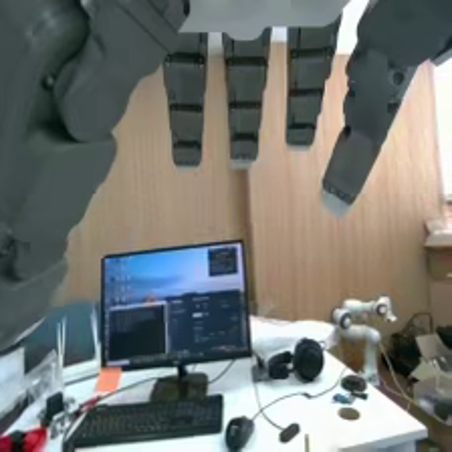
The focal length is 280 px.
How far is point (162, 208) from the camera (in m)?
2.727
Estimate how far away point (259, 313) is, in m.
2.094
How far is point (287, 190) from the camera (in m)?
2.637
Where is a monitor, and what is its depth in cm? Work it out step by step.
Pixel: (176, 303)
Edges: (100, 313), (245, 299)
Size in pixels = √((245 - 100)² + (313 - 299)²) = 146 px
Real size ≈ 53.3 cm
Distance = focal length × real size / size in pixels = 280 × 53.3 / 146 = 102.2 cm
